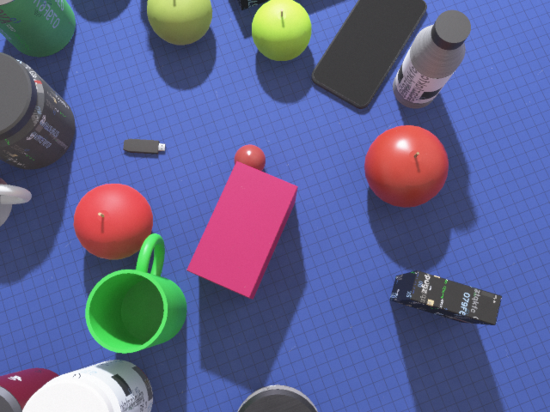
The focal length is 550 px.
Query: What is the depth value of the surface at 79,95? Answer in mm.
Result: 586 millimetres.
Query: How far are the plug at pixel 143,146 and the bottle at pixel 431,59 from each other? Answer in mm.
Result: 297 millimetres.
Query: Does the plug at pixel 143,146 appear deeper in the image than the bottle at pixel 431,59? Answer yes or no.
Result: Yes.
